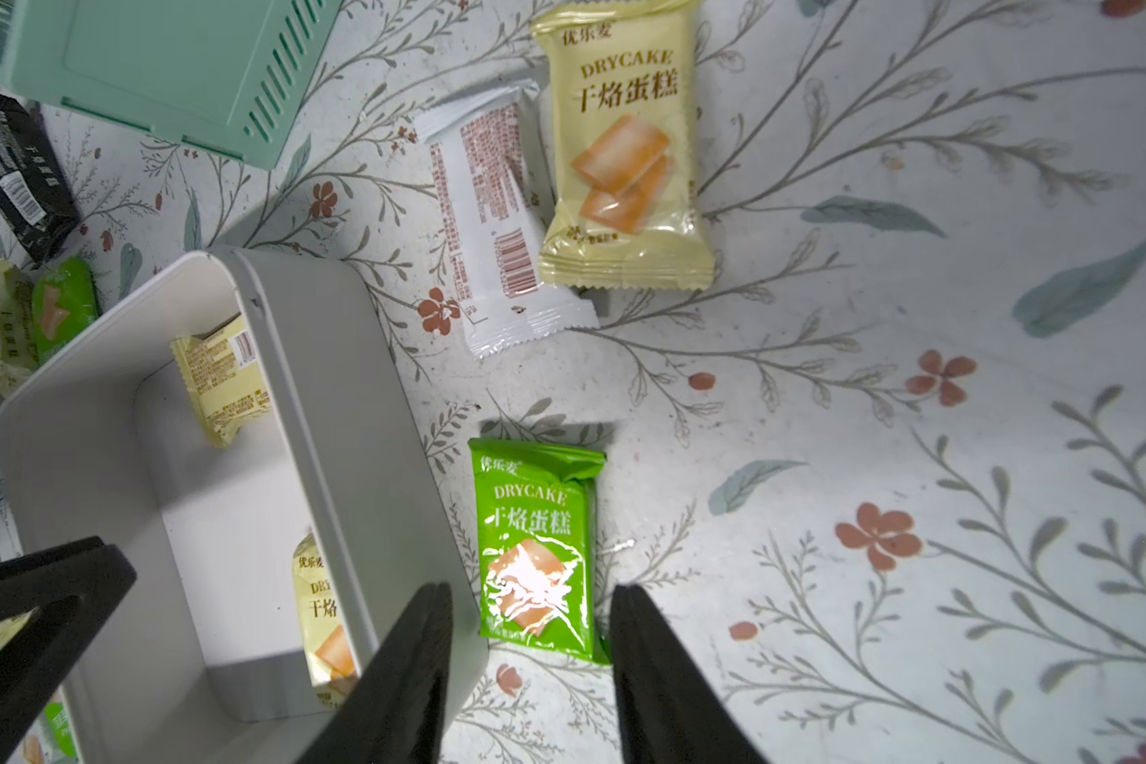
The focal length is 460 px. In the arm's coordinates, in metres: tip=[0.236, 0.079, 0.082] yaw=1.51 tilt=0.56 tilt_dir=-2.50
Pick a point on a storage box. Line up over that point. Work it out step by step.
Storage box: pixel (189, 683)
Going straight down, the gripper lands at: (617, 488)
Offset right in the picture ≈ -0.227 m
Offset up in the picture ≈ -0.126 m
Picture right, in the arm's axes = (cos(yaw), sin(yaw)) = (cos(1.51), sin(1.51)) = (0.061, 0.998)
Picture up, in the arm's axes = (-sin(yaw), cos(yaw)) = (-0.998, 0.061)
Move = offset right × picture right + offset up × picture up = -0.227 × (0.061, 0.998) + (-0.126) × (-0.998, 0.061) = (0.112, -0.234) m
Target = tip + move = (0.236, 0.079) + (0.112, -0.234) = (0.348, -0.155) m
Length of the move = √(0.112² + (-0.234)²) = 0.259 m
Already lined up (within 0.02 m)? 0.259 ≥ 0.02, so no
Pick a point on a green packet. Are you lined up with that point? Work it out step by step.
Green packet: pixel (534, 482)
Going straight down, the gripper lands at: (617, 488)
Offset right in the picture ≈ -0.027 m
Offset up in the picture ≈ 0.002 m
Picture right, in the arm's axes = (cos(yaw), sin(yaw)) = (cos(1.51), sin(1.51)) = (0.061, 0.998)
Picture up, in the arm's axes = (-sin(yaw), cos(yaw)) = (-0.998, 0.061)
Move = offset right × picture right + offset up × picture up = -0.027 × (0.061, 0.998) + 0.002 × (-0.998, 0.061) = (-0.004, -0.027) m
Target = tip + move = (0.236, 0.079) + (-0.004, -0.027) = (0.232, 0.052) m
Length of the move = √((-0.004)² + (-0.027)²) = 0.027 m
Lined up (within 0.02 m)? 0.027 ≥ 0.02, so no
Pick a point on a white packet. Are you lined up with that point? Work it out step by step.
White packet: pixel (480, 136)
Going straight down, the gripper lands at: (617, 488)
Offset right in the picture ≈ -0.047 m
Offset up in the picture ≈ 0.117 m
Picture right, in the arm's axes = (cos(yaw), sin(yaw)) = (cos(1.51), sin(1.51)) = (0.061, 0.998)
Picture up, in the arm's axes = (-sin(yaw), cos(yaw)) = (-0.998, 0.061)
Move = offset right × picture right + offset up × picture up = -0.047 × (0.061, 0.998) + 0.117 × (-0.998, 0.061) = (-0.120, -0.040) m
Target = tip + move = (0.236, 0.079) + (-0.120, -0.040) = (0.116, 0.039) m
Length of the move = √((-0.120)² + (-0.040)²) = 0.126 m
Lined up (within 0.02 m)? 0.126 ≥ 0.02, so no
